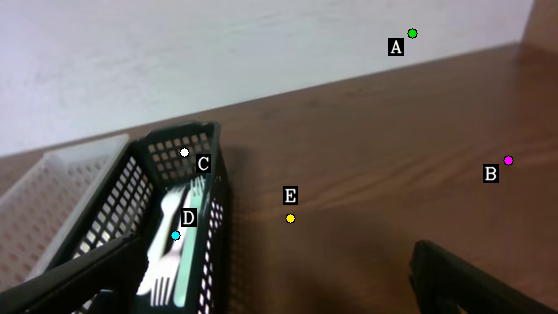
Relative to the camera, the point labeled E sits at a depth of 31.9cm.
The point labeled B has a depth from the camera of 31.9cm.
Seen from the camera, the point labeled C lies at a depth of 36.6cm.
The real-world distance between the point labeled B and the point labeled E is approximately 25.7cm.
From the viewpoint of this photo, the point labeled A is 54.6cm away.
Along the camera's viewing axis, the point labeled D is 30.6cm out.
